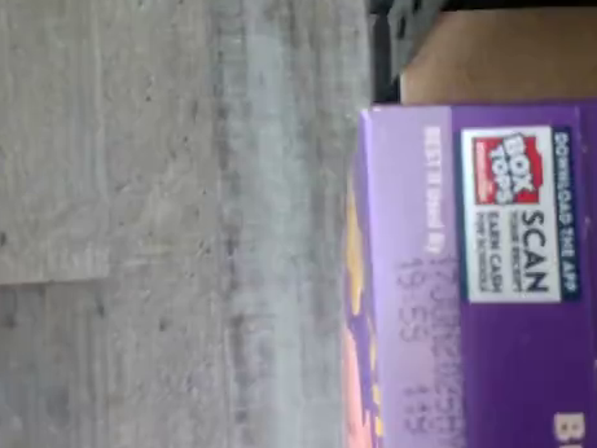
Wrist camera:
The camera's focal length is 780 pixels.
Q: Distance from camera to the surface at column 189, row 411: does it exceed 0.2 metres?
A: Yes.
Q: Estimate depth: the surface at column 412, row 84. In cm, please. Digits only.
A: 34
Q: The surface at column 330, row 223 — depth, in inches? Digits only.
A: 16
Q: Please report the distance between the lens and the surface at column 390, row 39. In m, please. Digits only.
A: 0.38
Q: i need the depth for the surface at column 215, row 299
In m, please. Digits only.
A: 0.41
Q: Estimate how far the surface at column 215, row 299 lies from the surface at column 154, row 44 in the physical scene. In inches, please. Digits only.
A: 5
